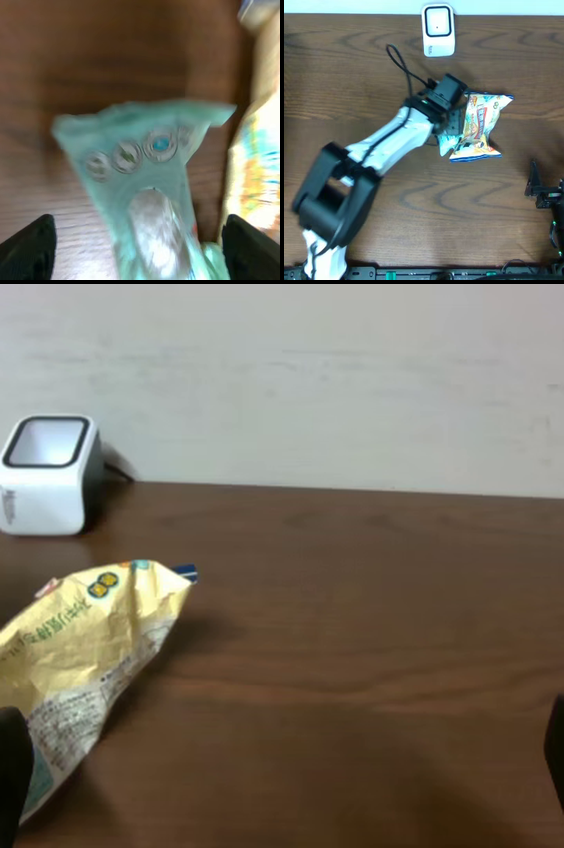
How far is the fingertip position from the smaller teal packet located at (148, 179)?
It's 0.023 meters.
